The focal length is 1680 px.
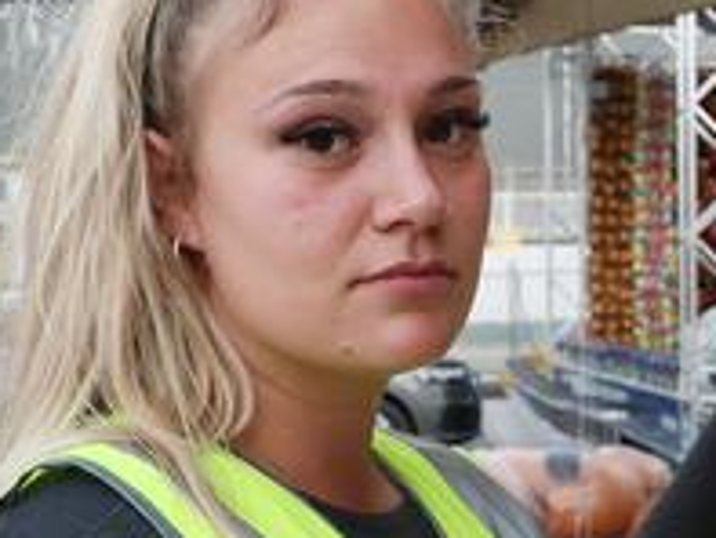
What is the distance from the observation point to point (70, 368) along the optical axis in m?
1.01

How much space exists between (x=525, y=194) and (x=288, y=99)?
11.1 meters

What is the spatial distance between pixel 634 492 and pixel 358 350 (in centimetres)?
453

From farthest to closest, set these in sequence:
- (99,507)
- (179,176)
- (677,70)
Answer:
(677,70) > (179,176) > (99,507)

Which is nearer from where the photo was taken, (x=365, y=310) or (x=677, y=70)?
(x=365, y=310)

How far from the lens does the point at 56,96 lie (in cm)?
106

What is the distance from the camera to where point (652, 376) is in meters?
8.10

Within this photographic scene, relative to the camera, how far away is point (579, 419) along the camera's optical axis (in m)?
8.94

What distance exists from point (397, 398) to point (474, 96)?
8099 millimetres

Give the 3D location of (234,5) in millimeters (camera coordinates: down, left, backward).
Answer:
(-152, 70, -990)

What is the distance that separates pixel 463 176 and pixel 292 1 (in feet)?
0.48

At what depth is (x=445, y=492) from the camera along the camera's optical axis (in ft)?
3.94

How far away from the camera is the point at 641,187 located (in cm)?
1227

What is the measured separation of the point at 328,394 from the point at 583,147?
10.8 meters

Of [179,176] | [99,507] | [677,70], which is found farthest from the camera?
[677,70]

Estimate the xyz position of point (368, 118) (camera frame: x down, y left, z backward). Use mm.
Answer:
(-87, -7, -977)

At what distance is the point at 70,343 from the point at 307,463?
0.16 m

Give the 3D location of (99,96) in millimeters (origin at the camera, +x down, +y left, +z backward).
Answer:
(-100, 148, -1003)

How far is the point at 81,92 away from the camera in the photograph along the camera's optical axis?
40.0 inches

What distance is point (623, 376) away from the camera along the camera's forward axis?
8478 millimetres

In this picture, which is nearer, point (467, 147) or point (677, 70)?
point (467, 147)

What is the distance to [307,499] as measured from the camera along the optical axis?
3.33ft
